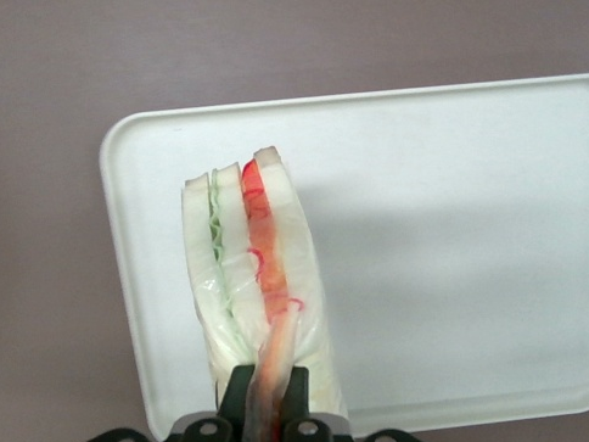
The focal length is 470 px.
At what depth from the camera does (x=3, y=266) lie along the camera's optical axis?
355 millimetres

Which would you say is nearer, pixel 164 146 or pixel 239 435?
pixel 239 435

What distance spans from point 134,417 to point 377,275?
22.6 centimetres

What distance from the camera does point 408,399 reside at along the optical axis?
0.38 metres

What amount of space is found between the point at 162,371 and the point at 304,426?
0.931 feet

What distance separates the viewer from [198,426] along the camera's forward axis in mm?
116

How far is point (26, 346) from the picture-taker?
366 millimetres

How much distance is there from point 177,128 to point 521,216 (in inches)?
10.33

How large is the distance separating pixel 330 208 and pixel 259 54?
119 mm

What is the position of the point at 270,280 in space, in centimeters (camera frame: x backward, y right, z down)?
(-16.8, -0.8, 2.1)

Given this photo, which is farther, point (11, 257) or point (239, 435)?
point (11, 257)

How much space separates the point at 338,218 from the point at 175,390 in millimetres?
188

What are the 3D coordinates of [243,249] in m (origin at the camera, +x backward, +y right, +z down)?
(-0.176, -0.019, 0.011)

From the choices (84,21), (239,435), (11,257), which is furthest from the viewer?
(11,257)

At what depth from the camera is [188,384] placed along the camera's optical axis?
371mm

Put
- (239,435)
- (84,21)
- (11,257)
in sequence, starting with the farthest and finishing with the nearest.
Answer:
(11,257), (84,21), (239,435)

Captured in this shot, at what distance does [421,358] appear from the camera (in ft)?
1.22

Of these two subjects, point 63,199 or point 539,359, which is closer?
point 63,199

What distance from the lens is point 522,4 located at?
1.077 ft

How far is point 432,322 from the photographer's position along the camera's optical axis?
366 millimetres

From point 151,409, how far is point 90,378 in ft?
0.18

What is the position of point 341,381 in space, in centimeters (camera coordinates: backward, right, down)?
(-37.2, 3.8, 12.9)

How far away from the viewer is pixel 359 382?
0.37 metres
